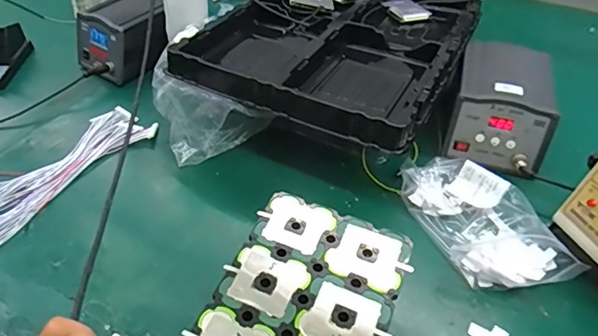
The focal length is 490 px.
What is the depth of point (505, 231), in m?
0.597
